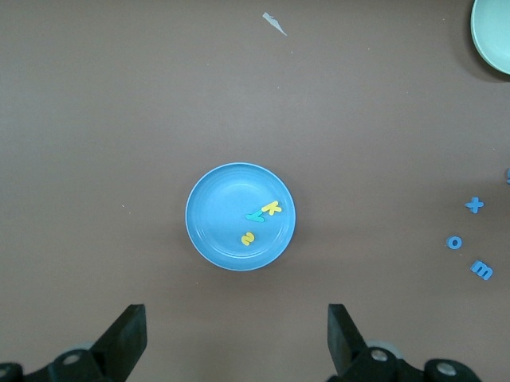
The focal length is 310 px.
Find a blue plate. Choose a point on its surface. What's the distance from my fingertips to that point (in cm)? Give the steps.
Where the fingertips would meet: pixel (238, 311), depth ≈ 16.4 cm
Blue plate: pixel (233, 191), depth ≈ 56.7 cm
Forward = object depth - fingertip depth = 56.7 - 16.4 = 40.3 cm
Right of the fingertips ≈ -3.4 cm
Down from the fingertips ≈ -6.8 cm
Total distance = √(forward² + right² + down²) = √(40.3² + (-3.4)² + (-6.8)²) = 41.0 cm
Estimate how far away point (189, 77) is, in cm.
55.1
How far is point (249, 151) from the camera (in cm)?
56.4
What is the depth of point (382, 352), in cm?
10.4
